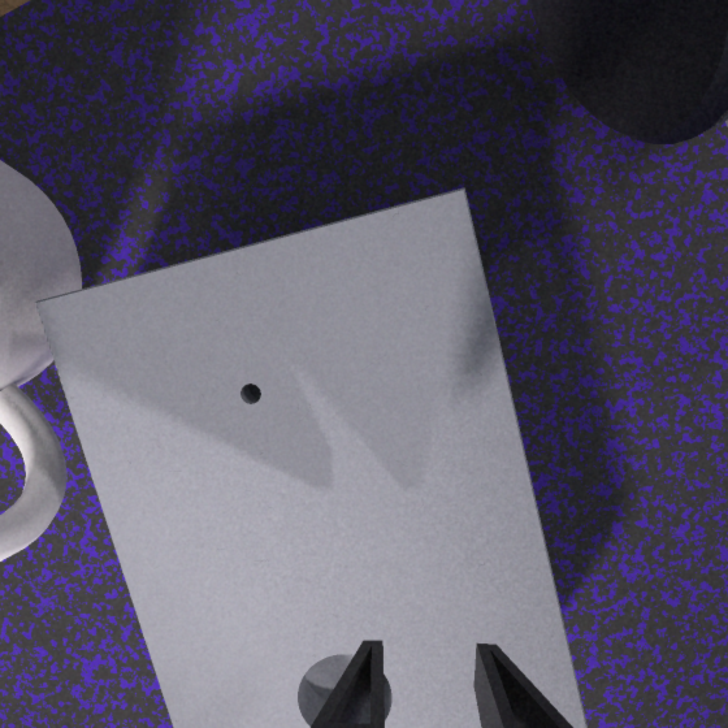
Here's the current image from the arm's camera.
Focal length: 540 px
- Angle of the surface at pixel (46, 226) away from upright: 7°
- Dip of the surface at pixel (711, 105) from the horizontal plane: 78°
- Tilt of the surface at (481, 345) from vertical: 90°
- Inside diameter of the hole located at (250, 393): 0.5 centimetres
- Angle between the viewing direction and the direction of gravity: 7°
